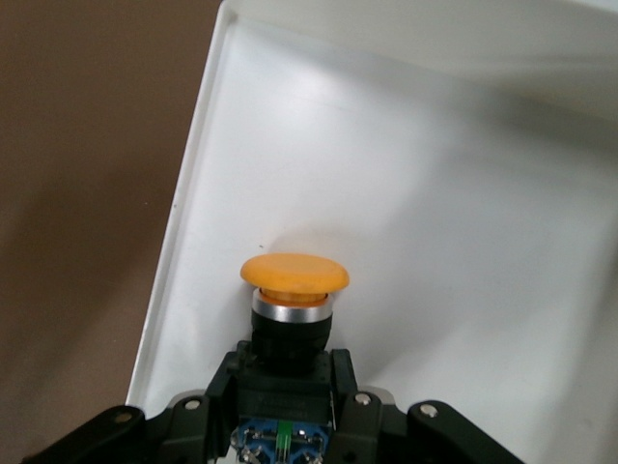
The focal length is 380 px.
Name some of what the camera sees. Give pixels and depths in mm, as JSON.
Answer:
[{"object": "orange cap", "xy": [294, 275], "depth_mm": 132}, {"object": "white tray floor", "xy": [434, 241], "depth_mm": 164}]

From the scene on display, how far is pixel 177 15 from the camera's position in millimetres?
164

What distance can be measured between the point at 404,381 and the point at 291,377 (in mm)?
68

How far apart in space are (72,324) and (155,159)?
9.2 centimetres

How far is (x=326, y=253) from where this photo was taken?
16.5cm

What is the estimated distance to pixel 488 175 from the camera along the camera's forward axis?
0.527 feet

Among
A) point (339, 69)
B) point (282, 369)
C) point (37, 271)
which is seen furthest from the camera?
point (37, 271)

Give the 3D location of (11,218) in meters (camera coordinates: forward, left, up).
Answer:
(0.178, 0.144, 0.007)

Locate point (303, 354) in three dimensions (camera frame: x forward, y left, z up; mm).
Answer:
(133, 3, -43)

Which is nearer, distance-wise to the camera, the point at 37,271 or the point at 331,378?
the point at 331,378

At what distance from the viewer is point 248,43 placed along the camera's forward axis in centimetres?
15.7

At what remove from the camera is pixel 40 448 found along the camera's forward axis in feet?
0.624

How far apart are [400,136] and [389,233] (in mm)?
42

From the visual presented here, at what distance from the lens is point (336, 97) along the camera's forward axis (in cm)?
15.8

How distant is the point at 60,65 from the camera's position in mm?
169

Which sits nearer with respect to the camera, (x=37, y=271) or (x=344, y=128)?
(x=344, y=128)

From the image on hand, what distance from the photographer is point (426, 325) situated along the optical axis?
0.552 feet

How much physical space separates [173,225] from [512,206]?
0.148 m
